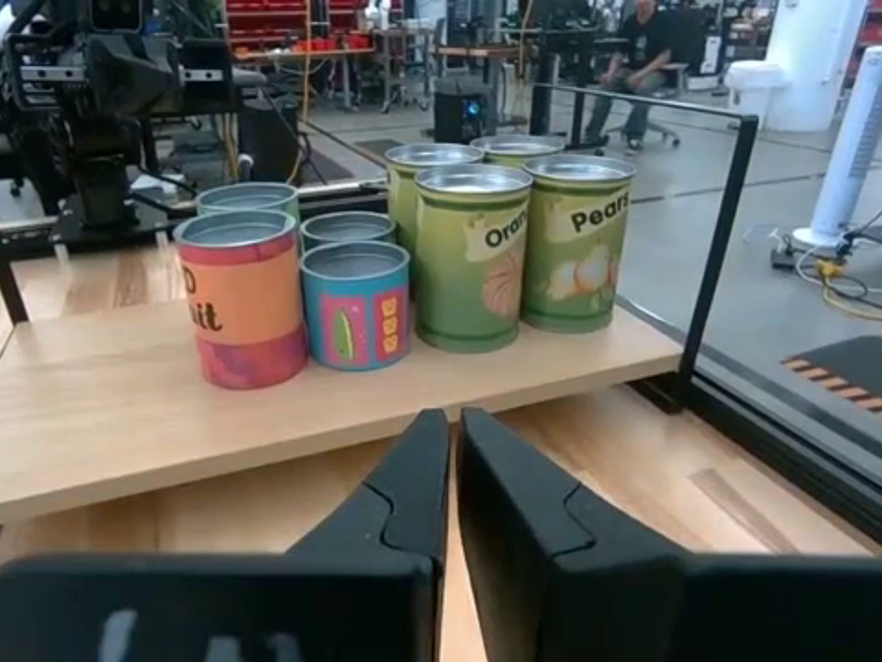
(1) Imagine arms parked at each side of the frame. Which arm, right or left, would need to stretch more to reach the yellow-green can at (581,182)?
Solution: Left
(2) After an up-down flip of the picture, where would the blue can at (373,274) sit relative to the yellow-green can at (581,182): right or left?
Solution: Left
